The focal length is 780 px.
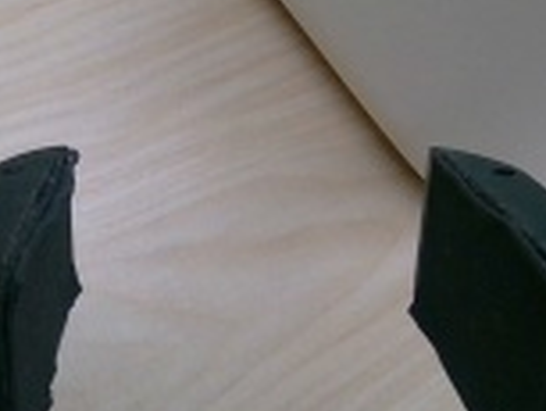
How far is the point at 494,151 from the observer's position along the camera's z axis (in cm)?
19.0

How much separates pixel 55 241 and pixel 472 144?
13.0 cm

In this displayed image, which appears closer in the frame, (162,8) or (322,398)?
(322,398)

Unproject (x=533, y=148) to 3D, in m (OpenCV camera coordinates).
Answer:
(0.059, -0.013, 0.186)

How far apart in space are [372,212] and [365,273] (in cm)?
1.9

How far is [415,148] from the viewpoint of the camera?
208 mm

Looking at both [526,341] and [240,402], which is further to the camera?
[240,402]

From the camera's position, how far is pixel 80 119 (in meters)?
0.203

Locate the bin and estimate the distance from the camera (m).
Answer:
[501, 12], 0.166 m

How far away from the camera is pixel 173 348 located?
17.9cm

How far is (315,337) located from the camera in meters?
0.190

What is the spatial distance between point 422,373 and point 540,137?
62 millimetres

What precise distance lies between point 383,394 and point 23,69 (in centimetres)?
12.6

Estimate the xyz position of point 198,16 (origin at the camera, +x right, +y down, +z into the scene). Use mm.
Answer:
(-23, -58, 233)

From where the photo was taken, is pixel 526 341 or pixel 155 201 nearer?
pixel 526 341

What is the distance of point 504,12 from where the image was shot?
0.165 m

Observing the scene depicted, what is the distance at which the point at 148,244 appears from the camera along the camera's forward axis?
190mm

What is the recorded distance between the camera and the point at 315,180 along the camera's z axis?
21.4cm
